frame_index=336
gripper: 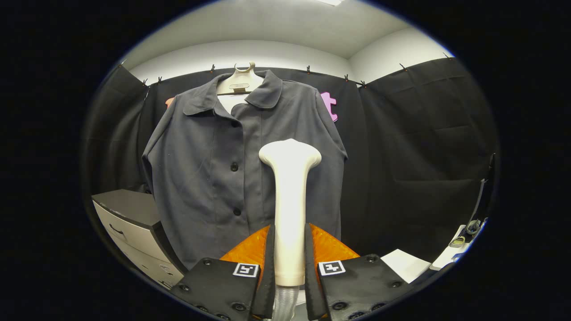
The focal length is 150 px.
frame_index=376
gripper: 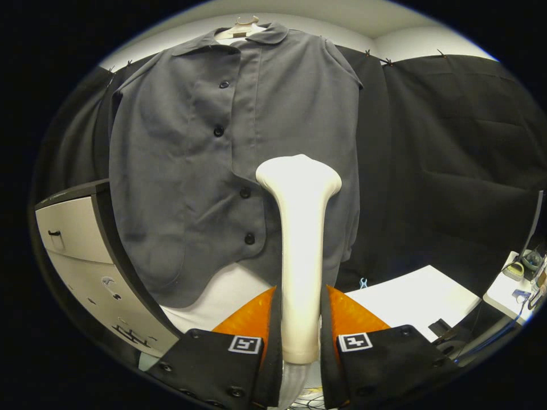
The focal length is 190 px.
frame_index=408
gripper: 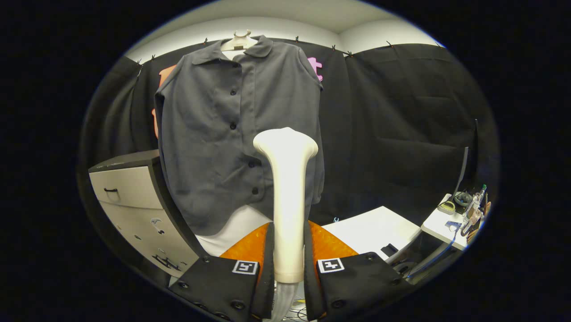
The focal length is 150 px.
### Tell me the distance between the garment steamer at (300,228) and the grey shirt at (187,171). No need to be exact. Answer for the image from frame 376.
8 inches.

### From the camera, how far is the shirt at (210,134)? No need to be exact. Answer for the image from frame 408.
12 inches.

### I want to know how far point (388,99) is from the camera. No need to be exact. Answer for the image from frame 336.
36 inches.

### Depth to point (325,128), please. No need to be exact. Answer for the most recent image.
44 inches.

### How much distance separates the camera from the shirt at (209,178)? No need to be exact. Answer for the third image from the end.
10 inches.

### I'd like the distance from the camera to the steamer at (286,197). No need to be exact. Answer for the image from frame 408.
6 inches.

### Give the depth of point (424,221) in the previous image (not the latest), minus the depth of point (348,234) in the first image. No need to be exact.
-8 inches.

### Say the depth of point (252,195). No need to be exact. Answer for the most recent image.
13 inches.

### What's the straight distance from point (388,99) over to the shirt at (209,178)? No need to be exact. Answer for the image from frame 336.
56 inches.

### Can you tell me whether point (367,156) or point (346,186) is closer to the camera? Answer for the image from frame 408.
Point (367,156).

